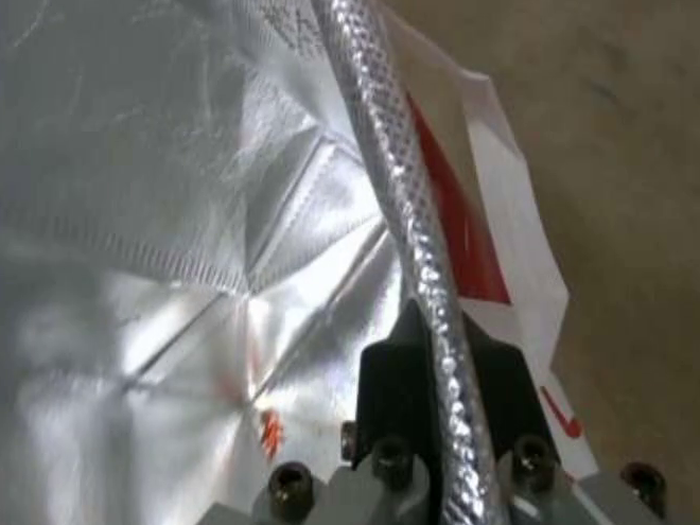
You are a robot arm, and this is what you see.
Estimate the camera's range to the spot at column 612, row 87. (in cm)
59.1
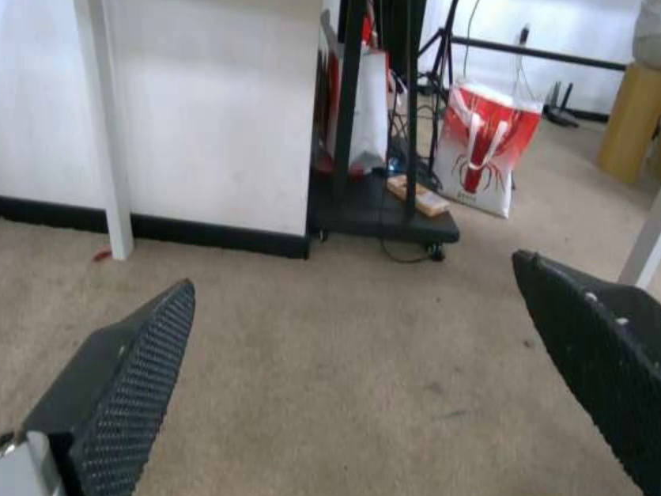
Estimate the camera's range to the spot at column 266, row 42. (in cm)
79.3
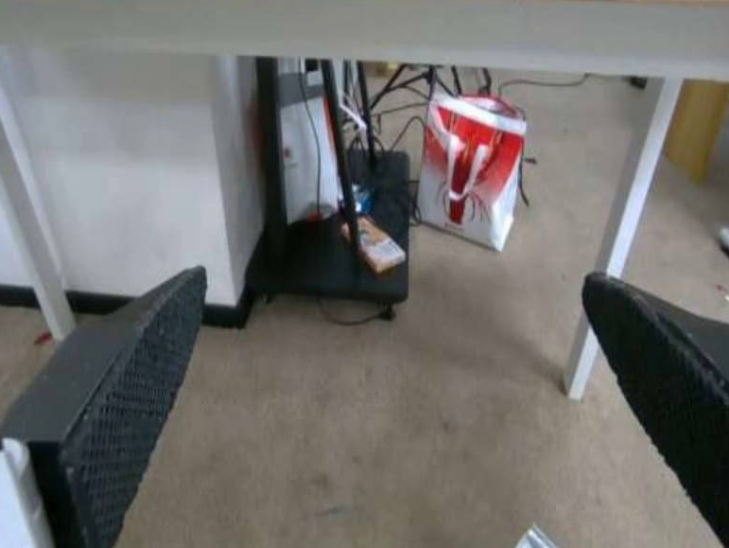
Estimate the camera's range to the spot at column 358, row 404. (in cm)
98.7
